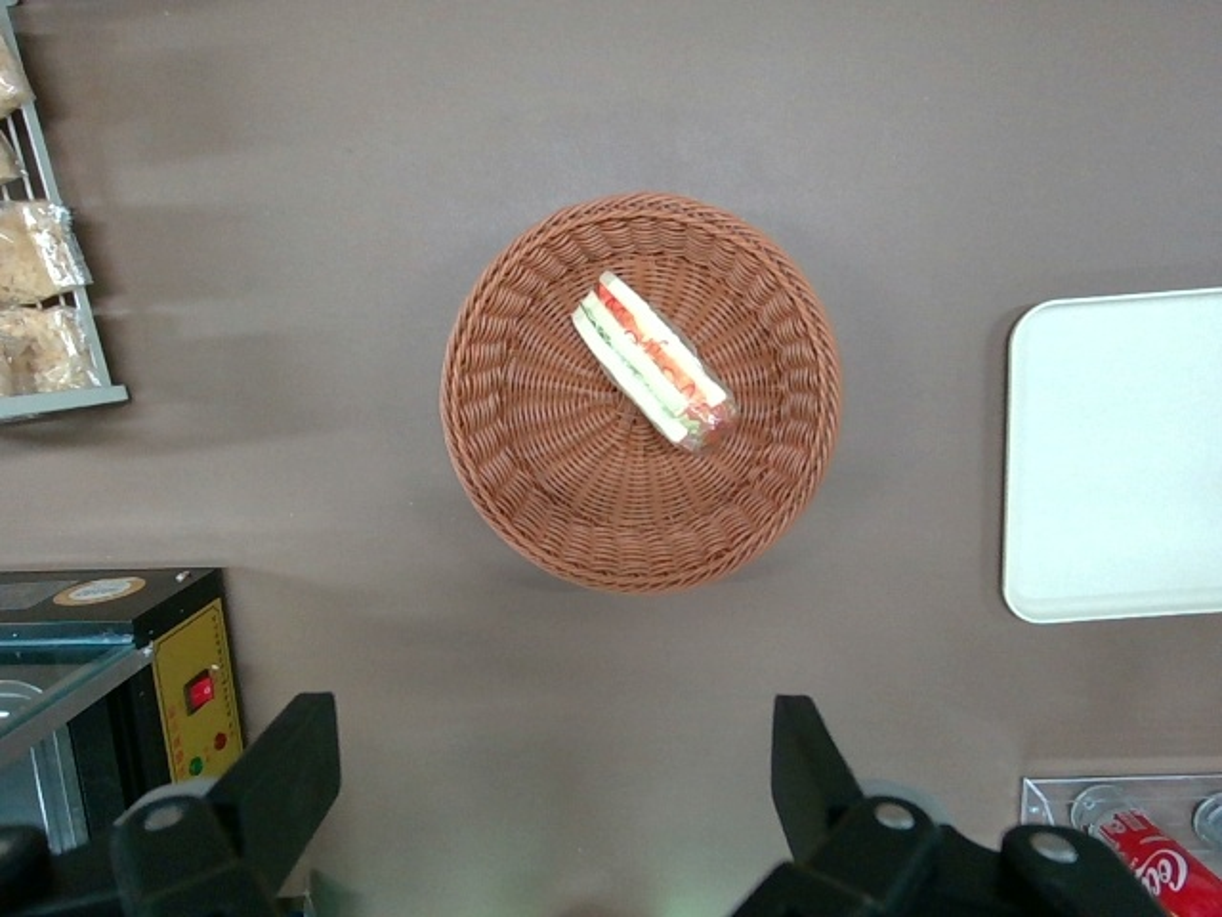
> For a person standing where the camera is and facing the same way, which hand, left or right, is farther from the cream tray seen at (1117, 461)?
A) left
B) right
A
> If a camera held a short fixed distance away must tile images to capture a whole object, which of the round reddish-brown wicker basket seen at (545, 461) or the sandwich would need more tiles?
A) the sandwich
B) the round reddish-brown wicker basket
B
